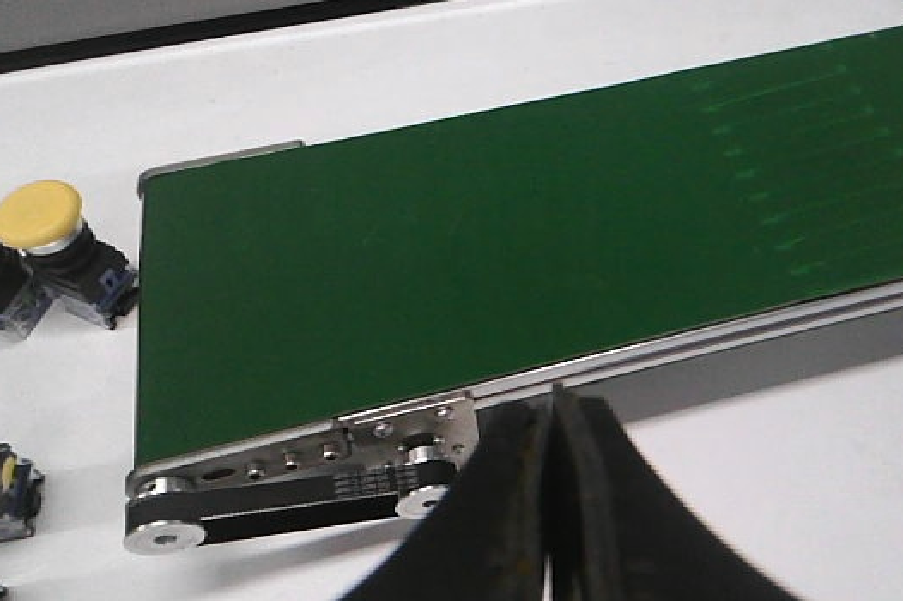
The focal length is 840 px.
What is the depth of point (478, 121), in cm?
41.6
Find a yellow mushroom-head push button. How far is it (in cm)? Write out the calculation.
Pixel: (38, 218)
Edges: (16, 193), (127, 309)
Size in the image = √((127 − 16)² + (309 − 193)²) = 161 px
Real size ≈ 7.7 cm
Depth = focal length × real size ÷ size in the image = 840 × 7.7 ÷ 161 = 40.2 cm
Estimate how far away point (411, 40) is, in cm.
55.5
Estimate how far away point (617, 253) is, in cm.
36.6
